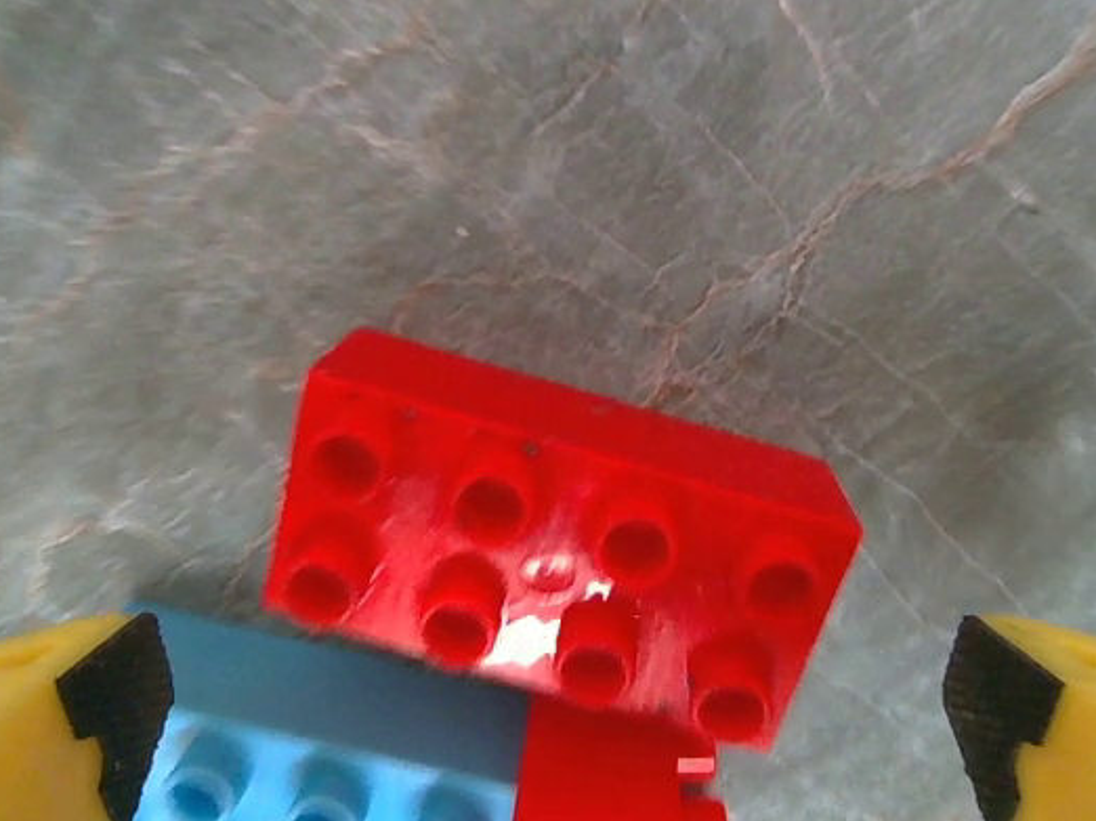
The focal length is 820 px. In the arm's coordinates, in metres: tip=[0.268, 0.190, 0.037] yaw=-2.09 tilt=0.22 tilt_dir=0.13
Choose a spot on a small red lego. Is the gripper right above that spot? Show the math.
Small red lego: at (588, 549)
Where the gripper would land: (555, 652)
Error right in the picture ≈ 0.003 m
Error up in the picture ≈ 0.013 m
Picture right, in the arm's axes = (cos(yaw), sin(yaw)) = (cos(-2.09), sin(-2.09)) = (-0.496, -0.868)
Picture up, in the arm's axes = (-sin(yaw), cos(yaw)) = (0.868, -0.496)
Move = error right × picture right + error up × picture up = 0.003 × (-0.496, -0.868) + 0.013 × (0.868, -0.496) = (0.010, -0.009) m
Goal = tip + move = (0.268, 0.190) + (0.010, -0.009) = (0.278, 0.181) m
Distance to move = √(0.010² + (-0.009)²) = 0.013 m
Lined up (within 0.02 m)? 0.013 < 0.02, so yes
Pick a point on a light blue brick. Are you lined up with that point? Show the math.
Light blue brick: at (303, 748)
Where the gripper would land: (555, 652)
Error right in the picture ≈ -0.032 m
Error up in the picture ≈ -0.018 m
Picture right, in the arm's axes = (cos(yaw), sin(yaw)) = (cos(-2.09), sin(-2.09)) = (-0.496, -0.868)
Picture up, in the arm's axes = (-sin(yaw), cos(yaw)) = (0.868, -0.496)
Move = error right × picture right + error up × picture up = -0.032 × (-0.496, -0.868) + (-0.018) × (0.868, -0.496) = (0.000, 0.037) m
Goal = tip + move = (0.268, 0.190) + (0.000, 0.037) = (0.268, 0.227) m
Distance to move = √(0.000² + 0.037²) = 0.037 m
Lined up (within 0.02 m)? 0.037 ≥ 0.02, so no
